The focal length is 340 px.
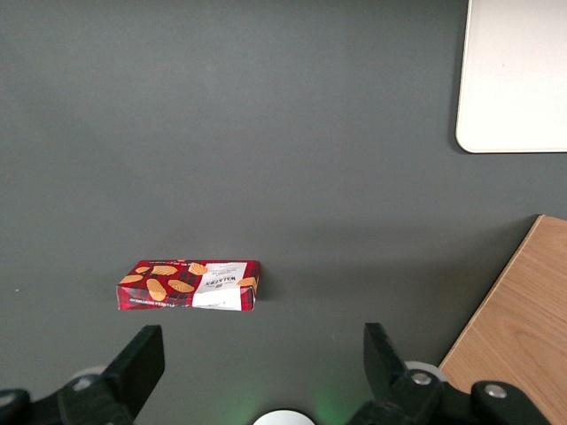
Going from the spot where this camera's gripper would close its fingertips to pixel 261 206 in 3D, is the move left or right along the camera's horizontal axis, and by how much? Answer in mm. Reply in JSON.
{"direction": "left", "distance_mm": 30}

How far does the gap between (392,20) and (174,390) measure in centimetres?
77.7

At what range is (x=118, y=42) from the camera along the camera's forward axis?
534 millimetres

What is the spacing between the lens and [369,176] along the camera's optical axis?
1.912 ft

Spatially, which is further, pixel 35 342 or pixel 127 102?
pixel 35 342

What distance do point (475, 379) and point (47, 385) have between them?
80.6cm

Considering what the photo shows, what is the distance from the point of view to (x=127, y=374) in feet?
0.377

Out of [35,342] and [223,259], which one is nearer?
[223,259]

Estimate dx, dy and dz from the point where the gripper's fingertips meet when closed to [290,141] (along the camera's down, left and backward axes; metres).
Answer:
(-0.178, -0.019, -0.406)

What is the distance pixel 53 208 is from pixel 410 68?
0.647 meters

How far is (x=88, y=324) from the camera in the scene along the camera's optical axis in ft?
2.150

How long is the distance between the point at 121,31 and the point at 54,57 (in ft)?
0.385

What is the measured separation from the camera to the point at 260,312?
64.8 centimetres

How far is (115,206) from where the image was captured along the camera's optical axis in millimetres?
598

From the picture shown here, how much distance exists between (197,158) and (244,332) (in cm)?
33.6

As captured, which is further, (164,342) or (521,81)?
(164,342)

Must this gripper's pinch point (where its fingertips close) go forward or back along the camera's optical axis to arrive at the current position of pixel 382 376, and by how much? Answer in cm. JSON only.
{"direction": "back", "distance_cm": 4.7}

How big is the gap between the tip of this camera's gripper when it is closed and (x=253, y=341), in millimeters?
536

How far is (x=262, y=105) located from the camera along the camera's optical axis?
556 millimetres

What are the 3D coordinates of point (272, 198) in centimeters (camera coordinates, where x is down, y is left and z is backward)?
(-3.2, 2.4, -59.4)

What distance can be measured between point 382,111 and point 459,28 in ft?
0.541

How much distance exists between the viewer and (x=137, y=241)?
0.614m

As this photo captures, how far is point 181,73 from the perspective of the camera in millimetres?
544

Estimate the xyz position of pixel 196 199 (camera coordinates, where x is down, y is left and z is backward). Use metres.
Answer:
(-0.030, 0.156, -0.595)

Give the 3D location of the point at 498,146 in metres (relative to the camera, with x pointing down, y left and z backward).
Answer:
(-0.117, -0.350, -0.564)
